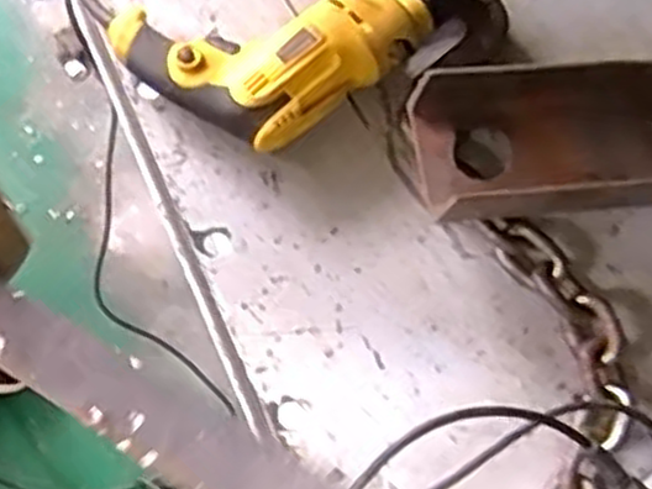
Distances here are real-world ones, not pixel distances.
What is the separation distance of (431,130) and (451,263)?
0.104 metres

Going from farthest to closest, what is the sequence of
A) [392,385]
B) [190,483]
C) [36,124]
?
[36,124], [392,385], [190,483]

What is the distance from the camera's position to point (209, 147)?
728mm

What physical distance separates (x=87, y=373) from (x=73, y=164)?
0.821 meters

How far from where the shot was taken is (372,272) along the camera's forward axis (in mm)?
712

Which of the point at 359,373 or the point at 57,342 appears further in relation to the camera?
the point at 359,373

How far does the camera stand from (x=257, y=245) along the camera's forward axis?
703mm

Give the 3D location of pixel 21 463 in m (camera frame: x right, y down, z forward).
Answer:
(-0.392, 0.284, 1.091)

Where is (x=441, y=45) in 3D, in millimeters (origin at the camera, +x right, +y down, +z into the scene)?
(92, -165, 783)

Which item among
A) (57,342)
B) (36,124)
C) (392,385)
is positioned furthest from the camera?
(36,124)

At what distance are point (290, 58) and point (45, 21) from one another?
785 mm

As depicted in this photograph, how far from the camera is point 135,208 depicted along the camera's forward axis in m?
1.249

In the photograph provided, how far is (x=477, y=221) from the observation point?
72.2 centimetres

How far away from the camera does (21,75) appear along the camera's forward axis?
1299 millimetres

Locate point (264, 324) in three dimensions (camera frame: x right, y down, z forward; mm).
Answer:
(-48, 61, 684)

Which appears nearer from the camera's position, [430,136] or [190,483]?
[190,483]

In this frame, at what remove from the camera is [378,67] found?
2.338 ft

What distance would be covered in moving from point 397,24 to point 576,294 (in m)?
0.245

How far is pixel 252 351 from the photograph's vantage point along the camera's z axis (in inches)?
26.58

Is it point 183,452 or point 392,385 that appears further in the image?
point 392,385

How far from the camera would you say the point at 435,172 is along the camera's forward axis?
701 millimetres

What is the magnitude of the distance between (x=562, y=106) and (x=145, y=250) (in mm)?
674

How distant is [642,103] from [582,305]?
0.156m
